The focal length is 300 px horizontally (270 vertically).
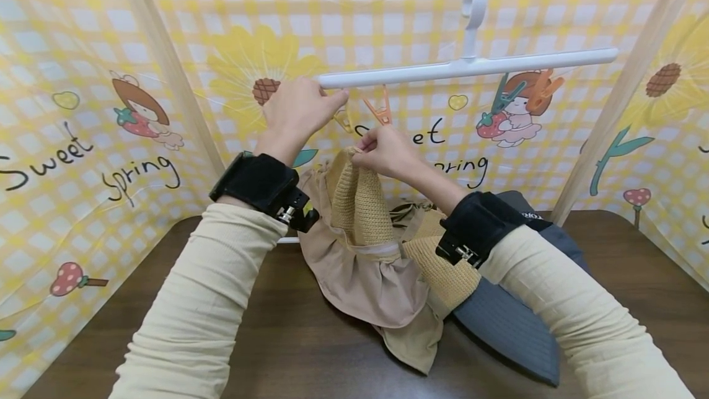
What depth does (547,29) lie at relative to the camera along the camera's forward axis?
0.427 m

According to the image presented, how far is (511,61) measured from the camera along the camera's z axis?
357mm

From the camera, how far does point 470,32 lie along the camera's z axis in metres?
0.346

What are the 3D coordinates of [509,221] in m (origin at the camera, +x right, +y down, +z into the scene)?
(0.138, 0.022, 0.258)

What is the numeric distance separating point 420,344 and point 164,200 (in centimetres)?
61.1

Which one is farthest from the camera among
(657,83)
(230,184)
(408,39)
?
(657,83)

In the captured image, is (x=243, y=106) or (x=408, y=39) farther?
(x=243, y=106)

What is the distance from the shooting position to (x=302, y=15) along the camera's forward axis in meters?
0.393

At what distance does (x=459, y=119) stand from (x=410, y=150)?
0.754 feet

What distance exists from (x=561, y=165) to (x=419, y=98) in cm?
34.5

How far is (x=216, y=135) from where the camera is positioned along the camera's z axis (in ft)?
1.745

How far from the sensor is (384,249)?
389 millimetres

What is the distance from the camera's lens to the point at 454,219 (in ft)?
0.923

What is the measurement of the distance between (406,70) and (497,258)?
0.895ft

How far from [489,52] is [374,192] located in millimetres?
289

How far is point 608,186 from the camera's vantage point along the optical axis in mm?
600

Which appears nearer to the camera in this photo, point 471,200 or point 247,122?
point 471,200

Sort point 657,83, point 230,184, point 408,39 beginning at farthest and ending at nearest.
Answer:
point 657,83, point 408,39, point 230,184

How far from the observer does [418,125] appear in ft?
1.683

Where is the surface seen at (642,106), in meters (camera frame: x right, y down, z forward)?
(0.496, -0.178, 0.482)

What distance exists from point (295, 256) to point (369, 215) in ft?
0.800

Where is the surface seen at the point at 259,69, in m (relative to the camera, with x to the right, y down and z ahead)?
(-0.134, -0.206, 0.449)

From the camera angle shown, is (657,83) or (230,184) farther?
(657,83)
